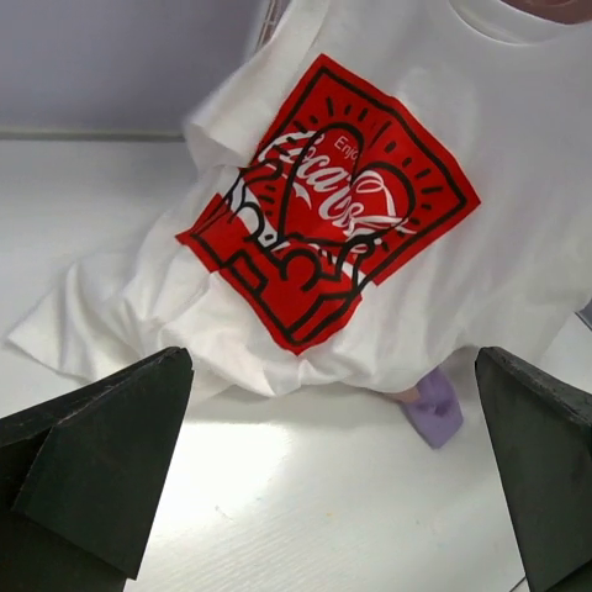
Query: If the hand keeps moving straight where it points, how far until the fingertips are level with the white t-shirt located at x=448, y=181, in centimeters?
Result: approx. 30.2 cm
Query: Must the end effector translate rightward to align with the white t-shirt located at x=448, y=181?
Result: yes
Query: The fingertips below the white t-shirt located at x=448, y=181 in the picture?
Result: yes
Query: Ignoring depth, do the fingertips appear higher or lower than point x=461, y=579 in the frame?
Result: higher
